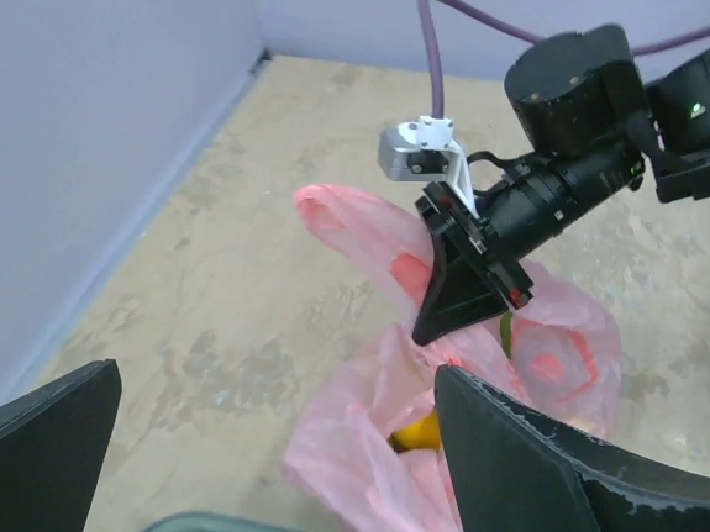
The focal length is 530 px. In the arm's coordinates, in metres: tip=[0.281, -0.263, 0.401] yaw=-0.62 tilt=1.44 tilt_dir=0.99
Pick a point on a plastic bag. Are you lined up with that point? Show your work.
Plastic bag: pixel (384, 489)
Going straight down, the gripper lands at: (369, 513)
Error right in the image ≈ 0.010 m
Error up in the image ≈ 0.012 m
Image right, in the arm's axes = (cos(yaw), sin(yaw)) = (cos(-0.62), sin(-0.62)) = (0.814, -0.581)
Image up, in the arm's axes = (-sin(yaw), cos(yaw)) = (0.581, 0.814)
Move = error right · image right + error up · image up = 0.010 · (0.814, -0.581) + 0.012 · (0.581, 0.814) = (0.015, 0.004) m
Goal = tip + move = (0.281, -0.263) + (0.015, 0.004) = (0.296, -0.259) m
Distance to move = √(0.015² + 0.004²) = 0.016 m
Lined up (within 0.02 m)? 0.016 < 0.02, so yes
